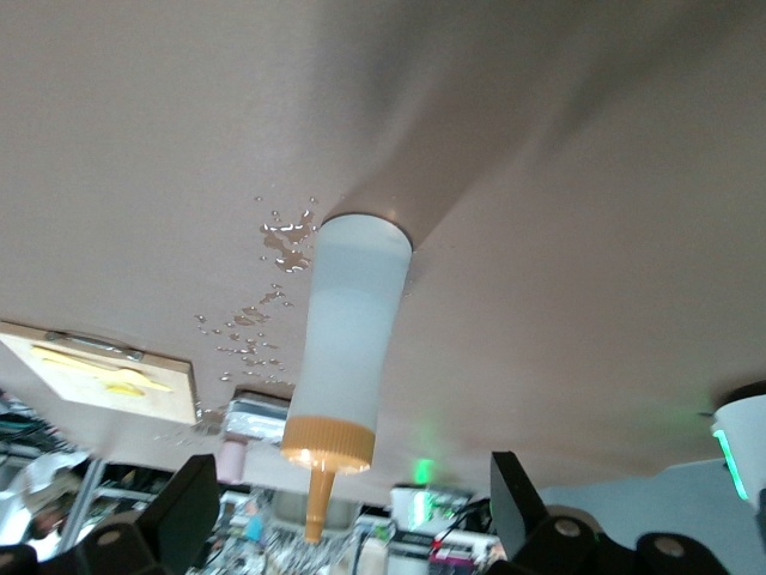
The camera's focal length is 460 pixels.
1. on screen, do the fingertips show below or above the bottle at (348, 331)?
below
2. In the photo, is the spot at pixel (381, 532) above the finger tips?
no
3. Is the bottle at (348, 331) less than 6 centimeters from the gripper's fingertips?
no
